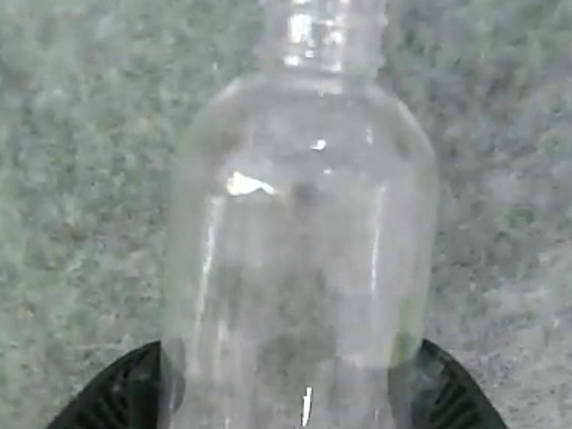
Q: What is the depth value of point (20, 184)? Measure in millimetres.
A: Roughly 137 mm from the viewpoint.
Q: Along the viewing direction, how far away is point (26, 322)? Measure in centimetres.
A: Estimated at 14.3 cm.
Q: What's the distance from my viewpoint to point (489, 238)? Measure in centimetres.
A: Point (489, 238) sits about 14.9 cm away.
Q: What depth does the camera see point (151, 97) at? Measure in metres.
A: Roughly 0.137 m.
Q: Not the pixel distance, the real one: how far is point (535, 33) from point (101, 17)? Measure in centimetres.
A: 8.7 cm
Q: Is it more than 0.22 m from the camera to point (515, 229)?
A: No
